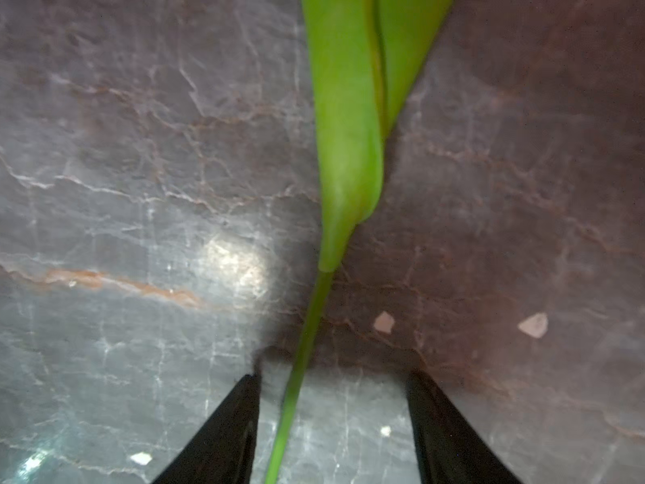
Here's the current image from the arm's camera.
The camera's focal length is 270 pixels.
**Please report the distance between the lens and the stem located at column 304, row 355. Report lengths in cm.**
That's 9.6 centimetres.

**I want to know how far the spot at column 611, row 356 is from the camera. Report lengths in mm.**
I'd say 87 millimetres.

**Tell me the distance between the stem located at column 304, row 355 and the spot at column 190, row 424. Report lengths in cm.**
Estimated: 5.6 centimetres.

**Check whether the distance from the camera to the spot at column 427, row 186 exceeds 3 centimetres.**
Yes

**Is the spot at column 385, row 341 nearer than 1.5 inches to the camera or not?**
No

